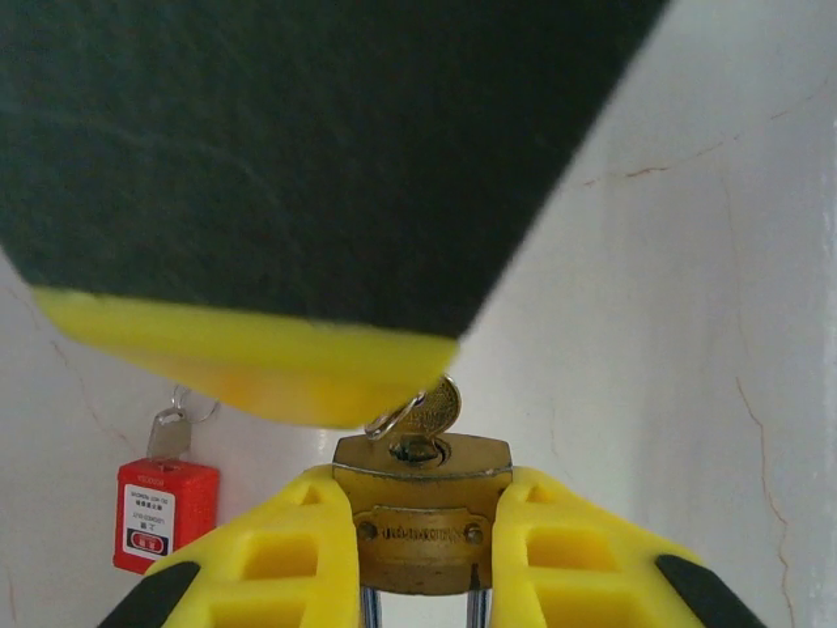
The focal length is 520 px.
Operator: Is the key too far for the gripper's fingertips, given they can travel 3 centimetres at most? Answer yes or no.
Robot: no
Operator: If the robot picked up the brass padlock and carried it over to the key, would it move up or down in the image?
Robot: up
